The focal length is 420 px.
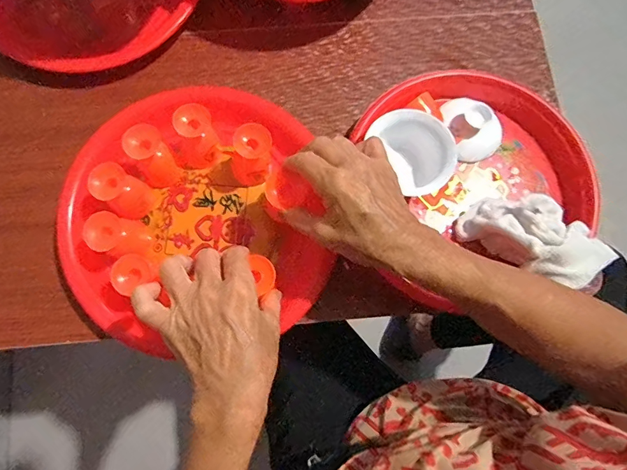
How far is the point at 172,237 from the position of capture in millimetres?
399

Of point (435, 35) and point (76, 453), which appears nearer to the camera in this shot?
point (435, 35)

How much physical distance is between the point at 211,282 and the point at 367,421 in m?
0.271

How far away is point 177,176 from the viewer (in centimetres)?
40.9

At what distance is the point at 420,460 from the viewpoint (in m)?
0.318

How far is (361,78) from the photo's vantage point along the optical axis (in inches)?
18.27

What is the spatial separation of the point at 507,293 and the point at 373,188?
0.122 meters

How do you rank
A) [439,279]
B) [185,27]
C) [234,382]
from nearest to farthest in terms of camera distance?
[234,382]
[439,279]
[185,27]

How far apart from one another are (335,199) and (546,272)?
221mm

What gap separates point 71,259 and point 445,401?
401 millimetres

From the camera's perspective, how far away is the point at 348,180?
0.977 ft

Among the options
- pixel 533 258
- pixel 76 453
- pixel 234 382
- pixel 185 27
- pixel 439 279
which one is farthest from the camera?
pixel 76 453

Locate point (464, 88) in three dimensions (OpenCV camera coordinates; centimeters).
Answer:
(15.5, -15.1, 45.0)

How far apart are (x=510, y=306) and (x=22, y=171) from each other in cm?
45.7

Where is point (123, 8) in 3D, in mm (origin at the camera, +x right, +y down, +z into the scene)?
(-203, -243, 433)

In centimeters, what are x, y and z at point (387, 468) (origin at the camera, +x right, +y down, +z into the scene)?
(5.6, 17.8, 32.7)

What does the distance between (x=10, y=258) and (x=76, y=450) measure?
65.8cm

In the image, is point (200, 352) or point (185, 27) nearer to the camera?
point (200, 352)

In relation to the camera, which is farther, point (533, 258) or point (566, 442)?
point (533, 258)

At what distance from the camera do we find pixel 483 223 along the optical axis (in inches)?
15.77

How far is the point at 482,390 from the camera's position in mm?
469

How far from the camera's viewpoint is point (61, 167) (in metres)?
0.405

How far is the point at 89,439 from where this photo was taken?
0.850 meters
